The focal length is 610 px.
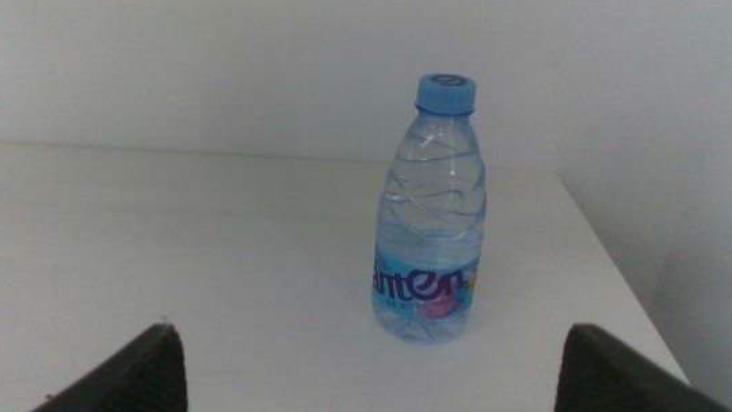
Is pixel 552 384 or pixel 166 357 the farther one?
pixel 552 384

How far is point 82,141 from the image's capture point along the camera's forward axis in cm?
63.9

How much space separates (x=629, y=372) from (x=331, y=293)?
1.178ft

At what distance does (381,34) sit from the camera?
1.924ft

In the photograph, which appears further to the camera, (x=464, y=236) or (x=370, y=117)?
(x=370, y=117)

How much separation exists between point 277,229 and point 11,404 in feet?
0.789

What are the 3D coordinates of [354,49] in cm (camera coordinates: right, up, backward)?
(-1.1, 15.1, -59.3)

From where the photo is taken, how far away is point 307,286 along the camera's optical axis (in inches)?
17.75

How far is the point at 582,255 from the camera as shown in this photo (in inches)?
20.37

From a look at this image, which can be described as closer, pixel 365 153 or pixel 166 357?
pixel 166 357

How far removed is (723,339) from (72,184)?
2.014 feet

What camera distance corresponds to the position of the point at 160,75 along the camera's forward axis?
0.604 m

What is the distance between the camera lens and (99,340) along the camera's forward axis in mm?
381

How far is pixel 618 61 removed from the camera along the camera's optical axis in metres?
0.601

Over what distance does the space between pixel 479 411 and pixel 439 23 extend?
366 millimetres

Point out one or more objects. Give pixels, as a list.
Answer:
- water bottle (433, 221)

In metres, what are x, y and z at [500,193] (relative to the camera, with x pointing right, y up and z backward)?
(0.133, 0.013, -0.612)

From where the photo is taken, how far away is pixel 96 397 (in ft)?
0.281
